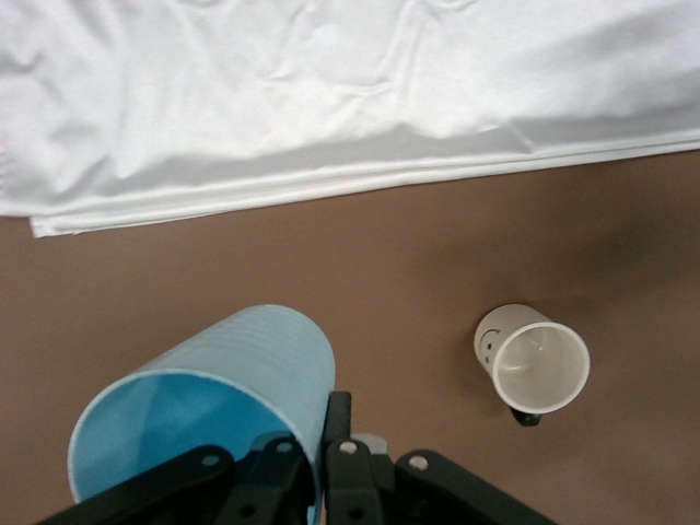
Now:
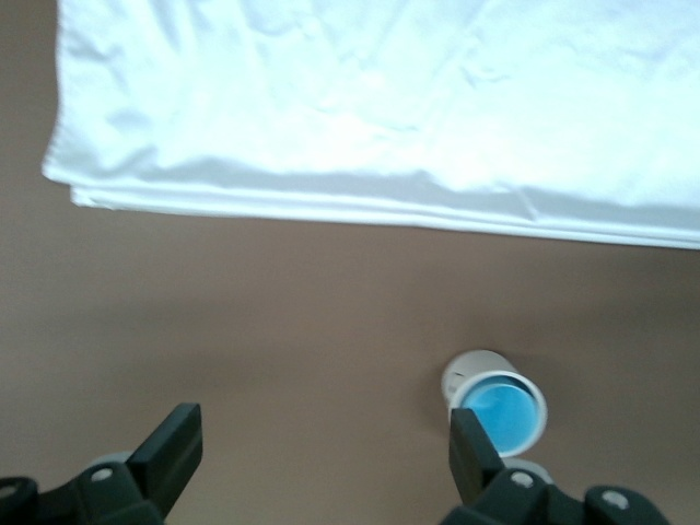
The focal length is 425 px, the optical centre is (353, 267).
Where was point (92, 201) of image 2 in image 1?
[54, 230]
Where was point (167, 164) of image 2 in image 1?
[127, 173]
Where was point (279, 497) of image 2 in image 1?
hidden
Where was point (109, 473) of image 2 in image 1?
on the gripper
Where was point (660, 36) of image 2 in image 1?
out of view
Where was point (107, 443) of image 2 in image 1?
hidden
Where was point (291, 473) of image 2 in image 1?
hidden
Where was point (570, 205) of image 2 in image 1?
[564, 128]
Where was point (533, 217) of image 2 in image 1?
[529, 149]
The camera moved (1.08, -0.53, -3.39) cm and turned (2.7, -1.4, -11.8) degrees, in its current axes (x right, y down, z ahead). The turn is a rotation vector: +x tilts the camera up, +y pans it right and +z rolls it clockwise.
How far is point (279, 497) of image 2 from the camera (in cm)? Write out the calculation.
In image 1: hidden, so can't triangulate
Depth ≈ 54.5 cm
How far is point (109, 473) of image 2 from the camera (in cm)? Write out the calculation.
In image 1: it moves with the camera, so can't triangulate
Depth ≈ 10.6 cm
